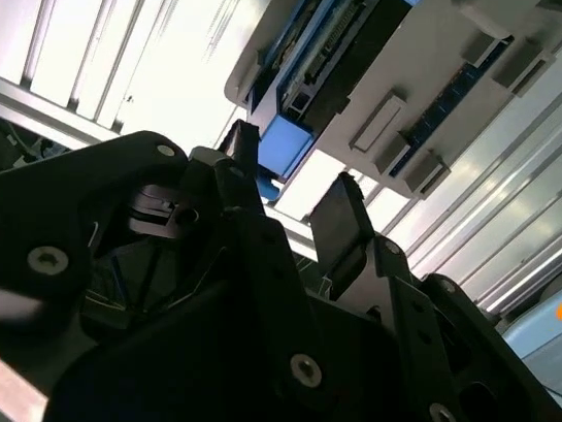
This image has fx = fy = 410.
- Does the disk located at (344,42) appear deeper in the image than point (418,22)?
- Nope.
